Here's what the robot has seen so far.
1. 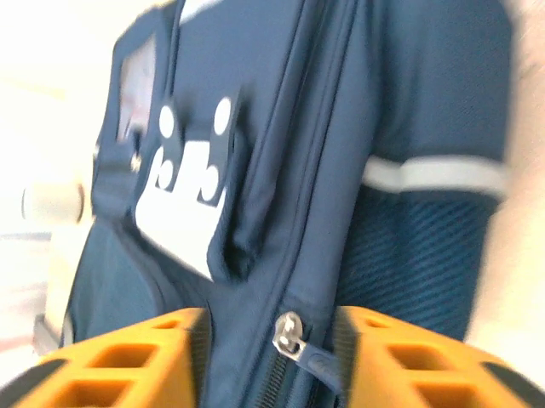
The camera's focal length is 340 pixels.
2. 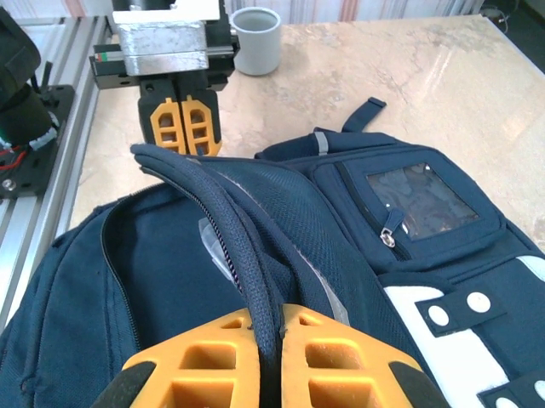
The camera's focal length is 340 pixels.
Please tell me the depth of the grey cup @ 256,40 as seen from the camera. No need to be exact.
474 mm.
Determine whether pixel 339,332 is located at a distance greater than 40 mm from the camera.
Yes.
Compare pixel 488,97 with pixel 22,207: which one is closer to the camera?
Pixel 22,207.
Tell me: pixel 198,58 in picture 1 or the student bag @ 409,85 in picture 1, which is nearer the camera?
The student bag @ 409,85 in picture 1.
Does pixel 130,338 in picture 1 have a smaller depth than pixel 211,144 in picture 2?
Yes.
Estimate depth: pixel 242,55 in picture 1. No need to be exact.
172 mm.
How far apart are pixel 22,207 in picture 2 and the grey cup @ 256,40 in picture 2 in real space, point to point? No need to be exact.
367 mm.
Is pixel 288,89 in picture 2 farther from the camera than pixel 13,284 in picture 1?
No.
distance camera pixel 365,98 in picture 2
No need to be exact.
504 mm.
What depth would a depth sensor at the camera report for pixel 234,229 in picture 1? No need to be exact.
154 mm.
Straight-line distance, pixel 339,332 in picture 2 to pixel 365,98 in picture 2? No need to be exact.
486 mm.
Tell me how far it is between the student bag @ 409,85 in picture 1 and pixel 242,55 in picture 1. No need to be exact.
84 mm.
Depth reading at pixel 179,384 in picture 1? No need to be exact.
67 mm.
